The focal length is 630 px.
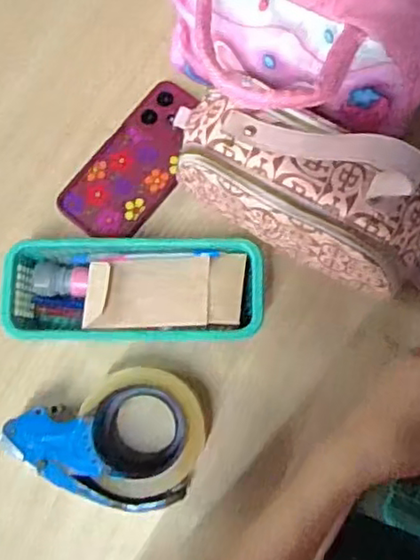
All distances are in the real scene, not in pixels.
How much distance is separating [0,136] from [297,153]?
342 millimetres

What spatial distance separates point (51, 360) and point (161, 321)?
0.407 feet

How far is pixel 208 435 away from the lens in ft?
1.914

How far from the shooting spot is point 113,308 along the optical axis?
557mm

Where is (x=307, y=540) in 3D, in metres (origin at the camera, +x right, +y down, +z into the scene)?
(0.061, 0.164, 0.394)

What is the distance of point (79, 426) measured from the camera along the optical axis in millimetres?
530

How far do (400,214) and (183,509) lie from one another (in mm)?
325

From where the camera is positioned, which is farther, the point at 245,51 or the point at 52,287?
the point at 52,287

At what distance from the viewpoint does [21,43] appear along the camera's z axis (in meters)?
0.672

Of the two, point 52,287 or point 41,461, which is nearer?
point 41,461

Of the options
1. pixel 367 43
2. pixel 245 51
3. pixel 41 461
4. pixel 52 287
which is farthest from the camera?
pixel 52 287

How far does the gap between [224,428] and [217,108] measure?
0.942ft

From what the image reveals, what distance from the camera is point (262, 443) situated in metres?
0.583

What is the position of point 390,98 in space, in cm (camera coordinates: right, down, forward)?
(13.5, -13.7, 46.8)

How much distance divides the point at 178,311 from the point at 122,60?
27.8 cm

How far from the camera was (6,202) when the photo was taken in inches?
24.93

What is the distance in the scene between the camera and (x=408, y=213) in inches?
17.60

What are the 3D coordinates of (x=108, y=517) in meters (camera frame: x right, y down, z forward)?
(-0.092, 0.217, 0.580)

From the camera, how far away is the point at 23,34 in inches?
26.54

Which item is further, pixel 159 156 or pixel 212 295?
pixel 159 156

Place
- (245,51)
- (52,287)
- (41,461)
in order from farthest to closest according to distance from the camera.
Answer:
1. (52,287)
2. (41,461)
3. (245,51)

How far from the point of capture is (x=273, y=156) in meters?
0.453

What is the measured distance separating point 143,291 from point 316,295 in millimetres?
164
